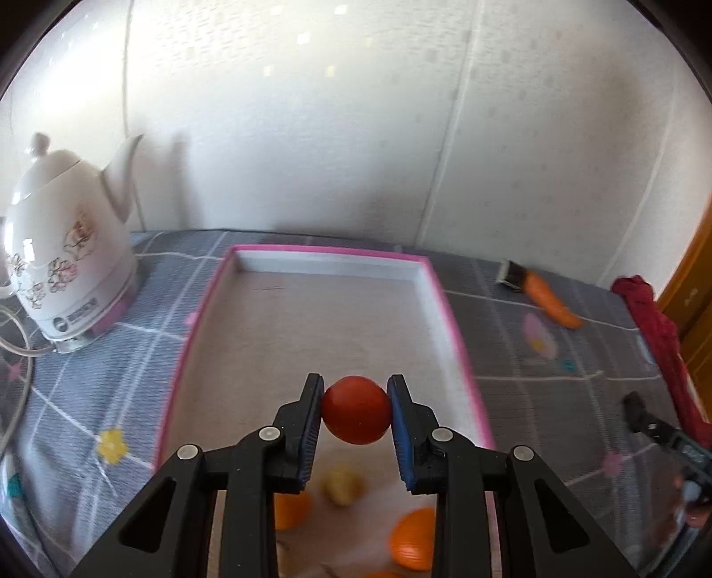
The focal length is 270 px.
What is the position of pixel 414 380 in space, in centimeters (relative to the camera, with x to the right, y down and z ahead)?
(4.5, 5.3, 19.3)

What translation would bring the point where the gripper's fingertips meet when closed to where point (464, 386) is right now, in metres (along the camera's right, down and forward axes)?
(0.075, 0.017, 0.038)

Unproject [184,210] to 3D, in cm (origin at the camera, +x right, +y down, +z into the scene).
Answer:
(-21.9, -12.8, 28.8)

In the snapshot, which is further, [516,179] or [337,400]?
[516,179]

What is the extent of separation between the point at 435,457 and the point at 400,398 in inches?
1.24

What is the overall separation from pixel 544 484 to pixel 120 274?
0.32 meters

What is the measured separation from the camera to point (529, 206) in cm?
28.5

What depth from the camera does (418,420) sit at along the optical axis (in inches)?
3.37

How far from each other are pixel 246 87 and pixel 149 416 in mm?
306

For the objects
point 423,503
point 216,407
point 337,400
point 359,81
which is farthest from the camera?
point 359,81

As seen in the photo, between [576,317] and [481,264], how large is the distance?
0.15 meters

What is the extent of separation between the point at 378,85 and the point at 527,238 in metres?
0.28

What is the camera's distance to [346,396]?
104mm

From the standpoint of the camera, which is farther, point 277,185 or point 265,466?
point 277,185

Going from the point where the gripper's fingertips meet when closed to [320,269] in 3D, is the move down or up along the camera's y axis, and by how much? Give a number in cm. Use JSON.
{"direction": "up", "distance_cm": 7.2}

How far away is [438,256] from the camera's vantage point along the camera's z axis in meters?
0.32

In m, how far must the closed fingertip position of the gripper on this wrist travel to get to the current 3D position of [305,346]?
0.08

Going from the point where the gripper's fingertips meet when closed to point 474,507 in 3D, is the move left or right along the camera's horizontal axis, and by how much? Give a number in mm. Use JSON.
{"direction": "right", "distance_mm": 28}

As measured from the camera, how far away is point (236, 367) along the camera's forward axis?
180mm

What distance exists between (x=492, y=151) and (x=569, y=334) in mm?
236

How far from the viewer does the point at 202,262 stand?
253mm

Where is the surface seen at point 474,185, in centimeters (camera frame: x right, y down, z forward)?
(14.2, -14.5, 27.5)

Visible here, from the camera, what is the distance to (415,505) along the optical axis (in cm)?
12.8

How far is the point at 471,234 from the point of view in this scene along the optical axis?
0.32 meters

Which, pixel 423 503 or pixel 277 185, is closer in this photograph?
pixel 423 503

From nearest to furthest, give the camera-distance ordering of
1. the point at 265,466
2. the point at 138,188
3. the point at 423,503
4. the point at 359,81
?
the point at 265,466
the point at 423,503
the point at 359,81
the point at 138,188

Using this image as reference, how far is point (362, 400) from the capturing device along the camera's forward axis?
0.336ft
